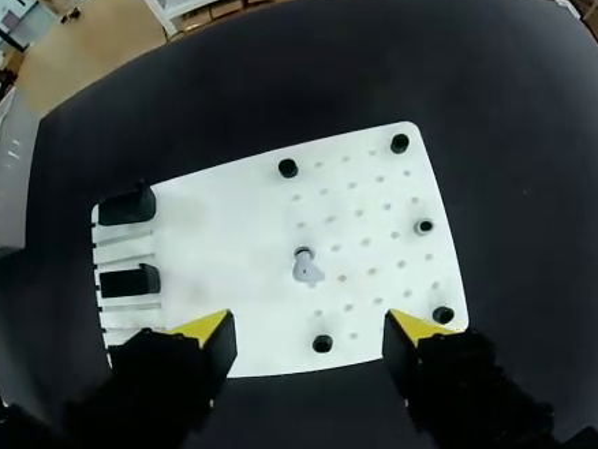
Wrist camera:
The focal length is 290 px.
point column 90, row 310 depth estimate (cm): 22.4
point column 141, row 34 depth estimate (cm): 133.9
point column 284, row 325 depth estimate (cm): 18.6
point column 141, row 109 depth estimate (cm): 25.0
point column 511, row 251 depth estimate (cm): 17.0
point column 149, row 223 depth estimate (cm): 21.5
